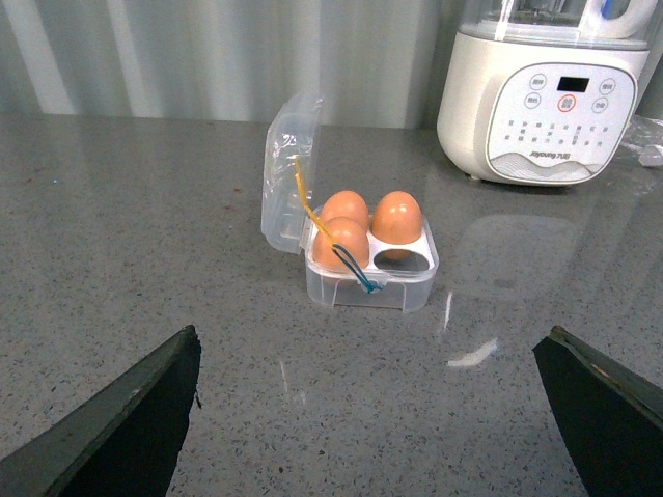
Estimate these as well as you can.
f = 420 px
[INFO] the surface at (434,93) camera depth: 0.710 m
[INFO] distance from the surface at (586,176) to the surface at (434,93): 0.317 m
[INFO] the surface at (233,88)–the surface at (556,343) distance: 0.710 m
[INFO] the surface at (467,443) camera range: 0.220 m
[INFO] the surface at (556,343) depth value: 0.093 m
